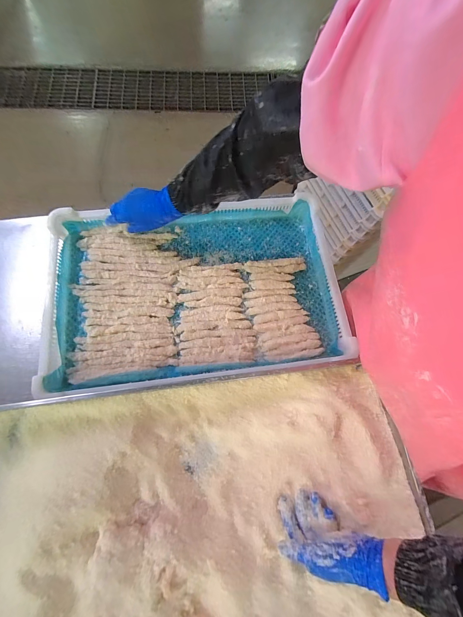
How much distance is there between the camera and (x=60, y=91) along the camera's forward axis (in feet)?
5.746

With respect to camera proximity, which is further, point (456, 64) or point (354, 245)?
point (354, 245)

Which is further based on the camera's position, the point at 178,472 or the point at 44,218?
the point at 44,218

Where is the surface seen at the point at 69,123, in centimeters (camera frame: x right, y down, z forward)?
(-106.5, -121.7, 172.8)

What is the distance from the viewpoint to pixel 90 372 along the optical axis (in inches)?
19.46

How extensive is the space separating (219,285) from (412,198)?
37.8cm

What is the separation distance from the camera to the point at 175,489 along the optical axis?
17.78 inches

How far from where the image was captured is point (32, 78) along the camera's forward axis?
1.755m

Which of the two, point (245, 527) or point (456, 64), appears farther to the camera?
point (245, 527)

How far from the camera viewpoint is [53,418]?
478 mm

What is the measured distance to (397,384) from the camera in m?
0.315

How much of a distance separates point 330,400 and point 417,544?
0.658 feet

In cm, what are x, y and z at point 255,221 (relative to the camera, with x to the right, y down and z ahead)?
(5.7, -20.8, 62.8)

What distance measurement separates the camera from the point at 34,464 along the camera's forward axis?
447mm

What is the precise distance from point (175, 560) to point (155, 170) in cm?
178.7

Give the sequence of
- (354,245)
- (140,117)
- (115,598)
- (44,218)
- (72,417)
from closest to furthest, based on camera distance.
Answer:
(115,598) → (72,417) → (44,218) → (354,245) → (140,117)

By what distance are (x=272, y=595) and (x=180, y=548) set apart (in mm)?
154

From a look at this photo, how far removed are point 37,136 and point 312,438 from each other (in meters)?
2.168

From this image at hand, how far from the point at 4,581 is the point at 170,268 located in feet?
1.836

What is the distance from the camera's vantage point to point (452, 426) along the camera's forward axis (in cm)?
24.5

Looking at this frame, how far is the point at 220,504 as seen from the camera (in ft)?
1.472

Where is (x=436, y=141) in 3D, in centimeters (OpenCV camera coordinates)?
(15.0, -12.2, 19.3)

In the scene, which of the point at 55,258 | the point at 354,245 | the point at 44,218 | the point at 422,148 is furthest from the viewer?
the point at 354,245
